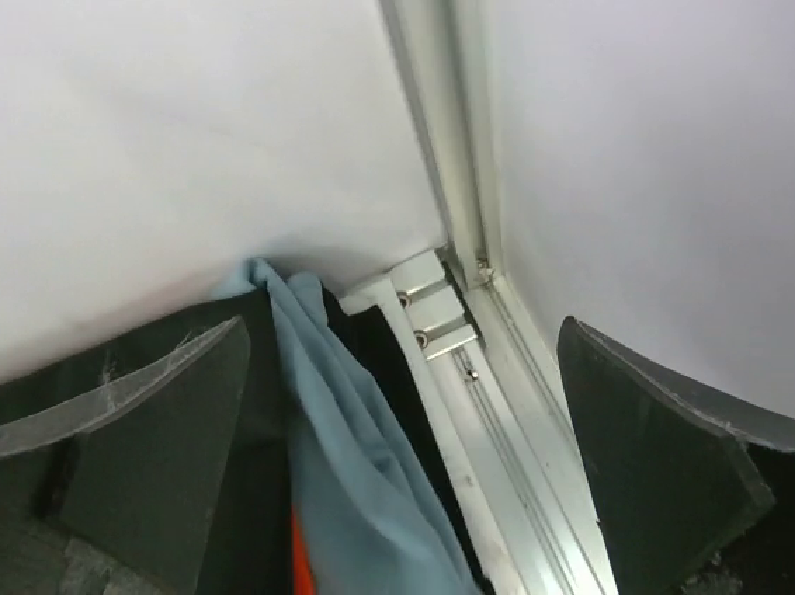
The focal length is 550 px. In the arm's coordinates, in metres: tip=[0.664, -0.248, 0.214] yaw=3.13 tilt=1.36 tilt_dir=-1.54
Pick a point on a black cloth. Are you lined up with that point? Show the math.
Black cloth: pixel (365, 334)
Spot straight below the gripper: (464, 447)
Error right in the picture ≈ -0.053 m
Error up in the picture ≈ 0.062 m
Picture right, in the arm's axes = (cos(yaw), sin(yaw)) = (cos(3.13), sin(3.13)) = (-1.000, 0.012)
Picture up, in the arm's axes = (-sin(yaw), cos(yaw)) = (-0.012, -1.000)
Move = error right · picture right + error up · picture up = -0.053 · (-1.000, 0.012) + 0.062 · (-0.012, -1.000) = (0.052, -0.063) m
Target = tip + move = (0.664, -0.248) + (0.052, -0.063) = (0.716, -0.311) m
Length of the move = √(0.052² + (-0.063)²) = 0.082 m
Lined up (within 0.02 m)? 0.082 ≥ 0.02, so no
